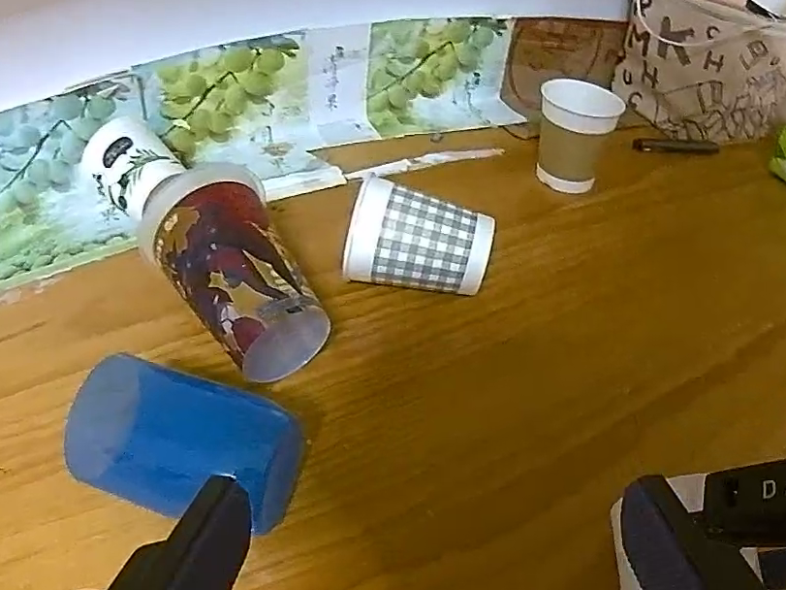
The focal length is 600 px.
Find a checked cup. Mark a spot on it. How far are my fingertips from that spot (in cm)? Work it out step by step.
Where the fingertips would meet: pixel (429, 483), depth ≈ 13.1 cm
Checked cup: pixel (418, 248), depth ≈ 35.2 cm
Forward = object depth - fingertip depth = 35.2 - 13.1 = 22.1 cm
Right of the fingertips ≈ -0.7 cm
Down from the fingertips ≈ -8.2 cm
Distance = √(forward² + right² + down²) = √(22.1² + (-0.7)² + (-8.2)²) = 23.6 cm
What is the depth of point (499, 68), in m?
0.580
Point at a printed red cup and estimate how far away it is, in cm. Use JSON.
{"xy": [234, 282], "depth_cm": 29.7}
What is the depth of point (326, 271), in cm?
39.9
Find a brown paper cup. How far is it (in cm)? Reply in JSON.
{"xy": [575, 130], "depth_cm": 44.8}
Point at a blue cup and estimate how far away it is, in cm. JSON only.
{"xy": [181, 442], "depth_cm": 23.5}
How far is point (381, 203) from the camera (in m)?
0.349
